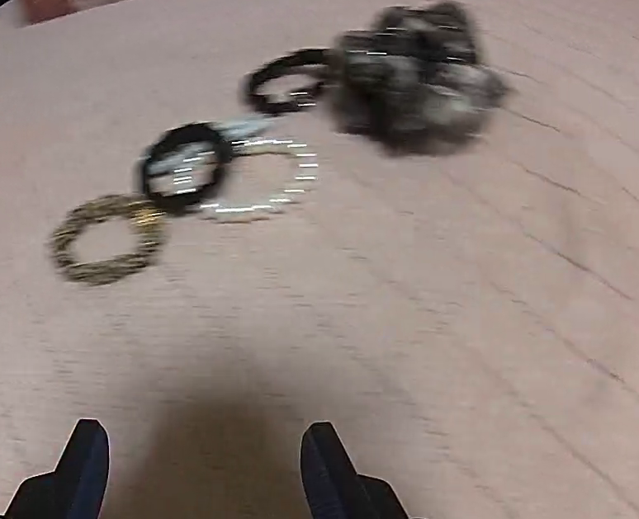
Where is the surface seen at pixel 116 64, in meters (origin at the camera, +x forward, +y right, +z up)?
(0.359, -0.152, 0.158)

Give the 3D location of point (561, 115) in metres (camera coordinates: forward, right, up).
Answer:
(0.266, 0.145, 0.084)

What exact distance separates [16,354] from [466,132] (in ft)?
0.81

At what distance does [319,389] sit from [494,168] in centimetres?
14.4

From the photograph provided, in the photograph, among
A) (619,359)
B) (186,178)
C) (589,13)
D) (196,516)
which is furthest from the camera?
(589,13)

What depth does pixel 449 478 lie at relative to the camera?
159 millimetres

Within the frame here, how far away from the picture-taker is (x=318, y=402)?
7.16 inches

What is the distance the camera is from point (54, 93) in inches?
13.73

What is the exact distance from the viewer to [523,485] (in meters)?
0.15

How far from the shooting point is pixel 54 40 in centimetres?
42.8

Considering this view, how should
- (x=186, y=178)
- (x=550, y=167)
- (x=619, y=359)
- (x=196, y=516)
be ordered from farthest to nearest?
(x=186, y=178)
(x=550, y=167)
(x=619, y=359)
(x=196, y=516)

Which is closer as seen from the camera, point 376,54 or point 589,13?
point 376,54

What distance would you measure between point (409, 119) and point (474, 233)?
0.07 meters

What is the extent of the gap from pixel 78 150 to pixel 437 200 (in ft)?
0.72

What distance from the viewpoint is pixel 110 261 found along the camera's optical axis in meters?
0.23

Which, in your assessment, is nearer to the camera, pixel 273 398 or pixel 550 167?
pixel 273 398

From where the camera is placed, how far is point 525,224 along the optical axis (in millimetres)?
223

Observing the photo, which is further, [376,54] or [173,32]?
[173,32]

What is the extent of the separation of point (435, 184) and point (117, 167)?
0.18 m

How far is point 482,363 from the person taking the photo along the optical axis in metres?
0.18

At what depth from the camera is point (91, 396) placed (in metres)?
0.19

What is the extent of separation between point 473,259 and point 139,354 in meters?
0.15

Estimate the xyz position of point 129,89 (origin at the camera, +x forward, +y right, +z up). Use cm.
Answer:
(33.1, -13.0, 12.4)
